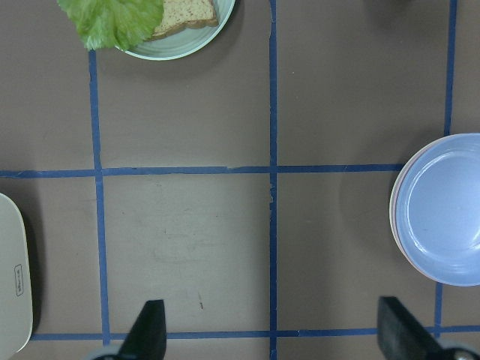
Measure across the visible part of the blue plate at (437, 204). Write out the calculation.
Actual size ≈ 18.7 cm
Edge pixels: (437, 141), (437, 280)
Apparent size = 280 − 141 = 139 px
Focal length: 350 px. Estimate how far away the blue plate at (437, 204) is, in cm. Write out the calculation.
Depth = focal length × actual size / apparent size = 350 × 18.7 / 139 = 47.1 cm
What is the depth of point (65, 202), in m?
0.485
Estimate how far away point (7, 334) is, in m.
0.435
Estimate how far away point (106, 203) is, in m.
0.486
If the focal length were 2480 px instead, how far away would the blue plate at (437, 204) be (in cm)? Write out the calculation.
Depth = focal length × actual size / apparent size = 2480 × 18.7 / 139 = 333.6 cm
